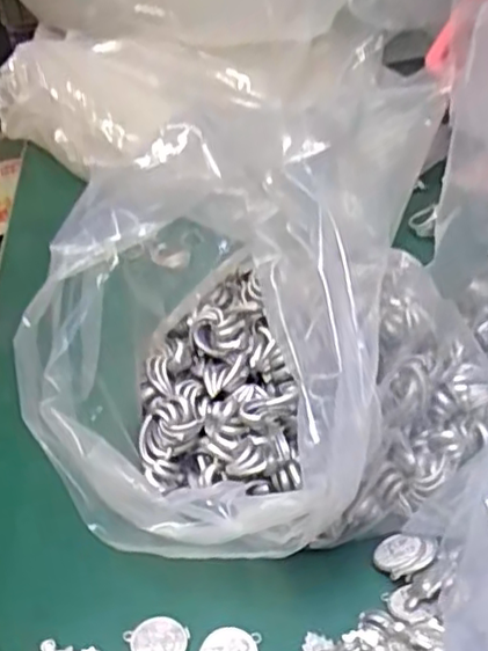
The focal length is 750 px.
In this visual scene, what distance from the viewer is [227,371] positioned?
0.451 meters

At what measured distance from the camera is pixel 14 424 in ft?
1.679

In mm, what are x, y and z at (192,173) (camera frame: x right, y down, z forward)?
(-25, -73, 382)

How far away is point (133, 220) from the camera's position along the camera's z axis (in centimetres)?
38.7

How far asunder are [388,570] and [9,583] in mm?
213

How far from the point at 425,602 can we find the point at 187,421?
16.8 centimetres

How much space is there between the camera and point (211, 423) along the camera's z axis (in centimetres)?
43.5

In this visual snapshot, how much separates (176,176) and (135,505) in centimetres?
16.2

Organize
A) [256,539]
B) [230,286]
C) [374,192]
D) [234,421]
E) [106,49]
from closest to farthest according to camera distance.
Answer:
[256,539]
[234,421]
[230,286]
[374,192]
[106,49]

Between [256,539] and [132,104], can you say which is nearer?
[256,539]

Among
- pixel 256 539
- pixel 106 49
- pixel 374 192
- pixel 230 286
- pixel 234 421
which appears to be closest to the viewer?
pixel 256 539

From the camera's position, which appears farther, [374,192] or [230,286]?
[374,192]

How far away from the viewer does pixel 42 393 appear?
38.4 centimetres

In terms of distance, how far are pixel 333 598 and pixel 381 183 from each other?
0.355 m

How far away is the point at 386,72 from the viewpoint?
82.4 cm

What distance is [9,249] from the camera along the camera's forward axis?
2.100 ft

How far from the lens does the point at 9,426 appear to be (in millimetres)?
509

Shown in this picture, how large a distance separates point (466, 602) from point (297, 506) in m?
0.101

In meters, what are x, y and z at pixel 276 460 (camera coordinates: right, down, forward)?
(0.018, 0.076, 0.419)

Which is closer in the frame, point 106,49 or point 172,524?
point 172,524

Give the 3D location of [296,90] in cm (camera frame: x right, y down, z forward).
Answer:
(5.2, -23.6, 82.3)

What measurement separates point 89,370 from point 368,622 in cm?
20.0

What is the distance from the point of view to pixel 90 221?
15.11 inches
